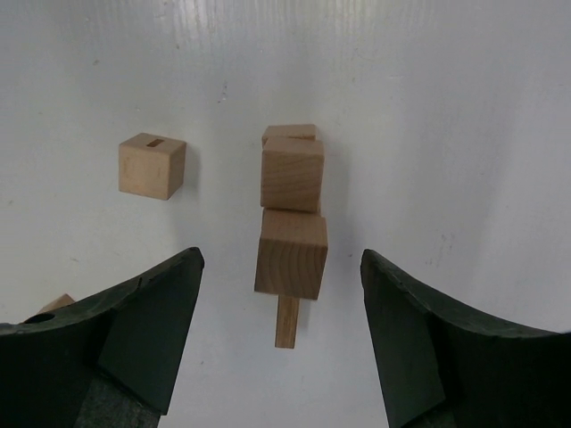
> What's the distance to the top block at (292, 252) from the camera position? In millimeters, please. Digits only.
153
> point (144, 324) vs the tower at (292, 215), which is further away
tower at (292, 215)
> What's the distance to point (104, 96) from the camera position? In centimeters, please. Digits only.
21
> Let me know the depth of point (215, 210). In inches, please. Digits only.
10
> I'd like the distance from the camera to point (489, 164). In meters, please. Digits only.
0.22
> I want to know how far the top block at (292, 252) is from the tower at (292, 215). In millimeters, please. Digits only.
27
